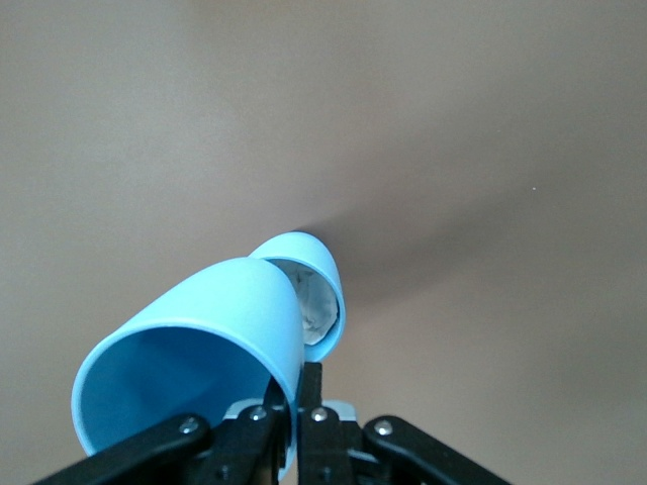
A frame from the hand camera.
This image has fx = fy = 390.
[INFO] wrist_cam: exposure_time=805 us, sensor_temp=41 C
Input: Measure how far the surface at <237, 350> and the spot at <309, 292> are from each other. In centimeters, please. Leave out the unit.
Output: 9.8
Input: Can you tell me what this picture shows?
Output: A black gripper is at the bottom edge with two light blue cups, one larger than the other, against a plain greyish-brown surface.
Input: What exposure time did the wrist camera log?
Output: 805 us
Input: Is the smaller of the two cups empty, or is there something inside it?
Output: It has something whitish and crumpled-looking inside.
Input: I'd like the distance from the camera to the spot at <309, 292>. In centimeters, please. Leave out the unit.
Output: 30.0
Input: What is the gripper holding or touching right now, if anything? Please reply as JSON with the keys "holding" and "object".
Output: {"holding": true, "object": "larger light blue cup"}
